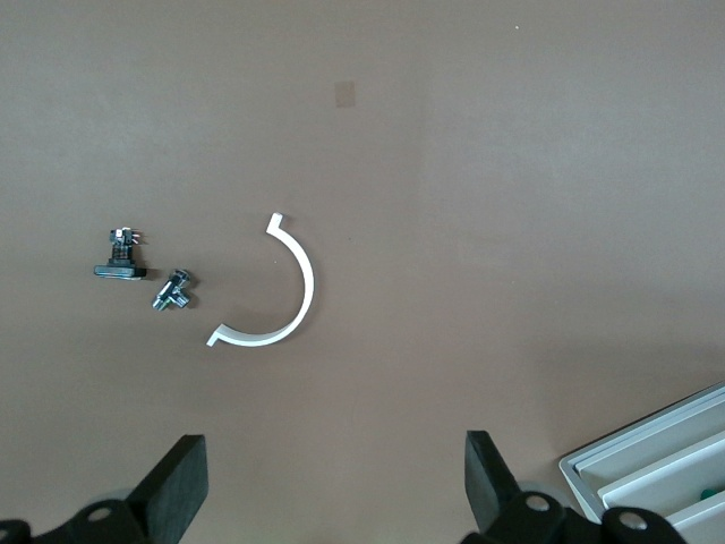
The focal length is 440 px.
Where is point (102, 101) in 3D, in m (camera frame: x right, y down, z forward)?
(-0.322, -0.215, 0.532)

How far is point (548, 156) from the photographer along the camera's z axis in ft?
1.76

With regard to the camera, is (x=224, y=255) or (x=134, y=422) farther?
(x=134, y=422)

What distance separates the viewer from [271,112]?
0.53m

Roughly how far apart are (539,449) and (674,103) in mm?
475

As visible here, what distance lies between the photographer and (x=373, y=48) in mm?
516

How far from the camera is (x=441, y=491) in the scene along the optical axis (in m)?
0.62

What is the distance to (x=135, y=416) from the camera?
0.61 meters

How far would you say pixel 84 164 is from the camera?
21.52 inches

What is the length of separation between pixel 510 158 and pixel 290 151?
27.0 cm

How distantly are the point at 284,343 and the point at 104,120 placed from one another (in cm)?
35.7

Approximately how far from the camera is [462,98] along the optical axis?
525 millimetres

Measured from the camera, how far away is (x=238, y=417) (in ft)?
1.99

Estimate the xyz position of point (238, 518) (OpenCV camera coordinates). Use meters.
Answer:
(-0.186, 0.353, 0.637)

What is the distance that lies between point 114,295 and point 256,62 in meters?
0.35

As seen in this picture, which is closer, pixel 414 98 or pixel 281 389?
pixel 414 98

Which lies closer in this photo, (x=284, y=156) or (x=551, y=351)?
(x=284, y=156)

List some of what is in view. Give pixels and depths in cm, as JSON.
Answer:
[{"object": "cabinet", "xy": [663, 469], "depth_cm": 51.2}]
